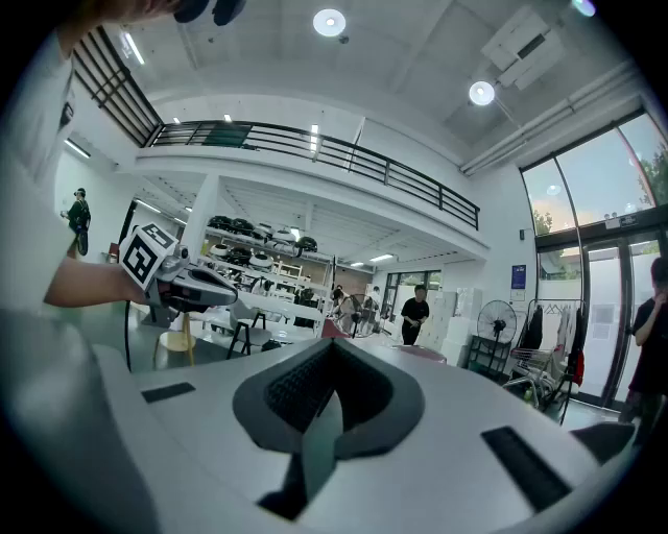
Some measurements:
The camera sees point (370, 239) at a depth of 428 cm.
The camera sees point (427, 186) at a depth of 278 cm.
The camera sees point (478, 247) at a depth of 268 cm.
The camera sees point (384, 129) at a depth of 293 cm.
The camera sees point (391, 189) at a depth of 225 cm.
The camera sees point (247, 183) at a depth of 201 cm.
